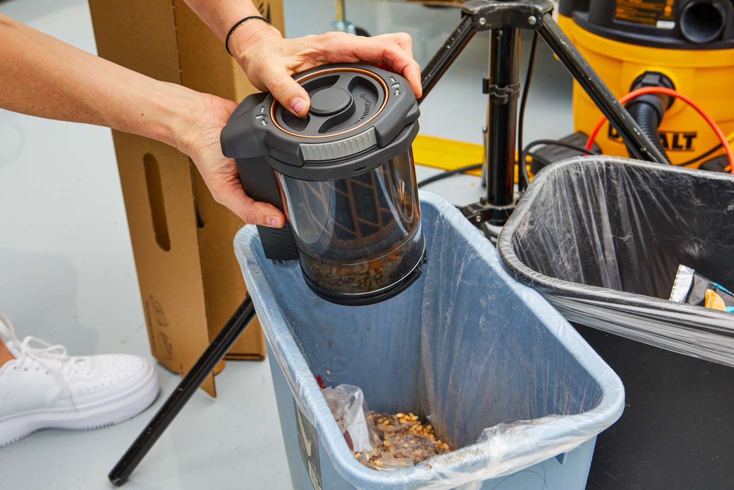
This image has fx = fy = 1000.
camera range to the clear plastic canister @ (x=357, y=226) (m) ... 0.98
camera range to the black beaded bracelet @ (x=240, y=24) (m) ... 1.13
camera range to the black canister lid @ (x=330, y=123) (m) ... 0.93
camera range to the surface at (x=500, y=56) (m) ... 1.33
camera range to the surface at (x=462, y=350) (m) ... 1.15
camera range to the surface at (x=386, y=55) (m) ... 1.01
